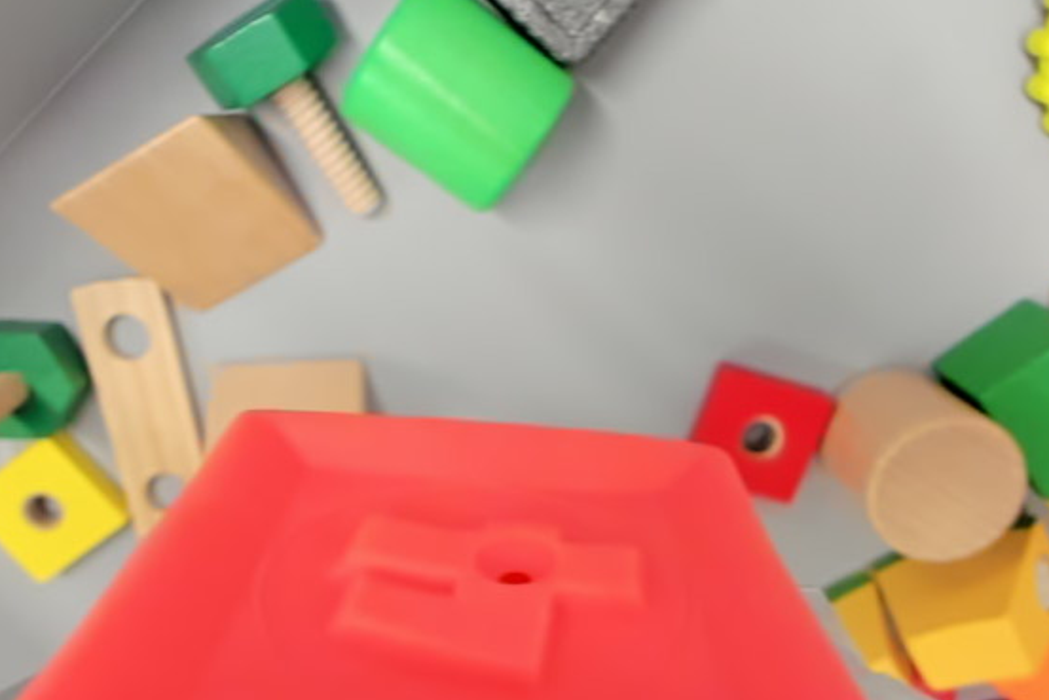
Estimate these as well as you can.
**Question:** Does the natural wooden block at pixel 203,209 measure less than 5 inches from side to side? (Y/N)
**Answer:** Y

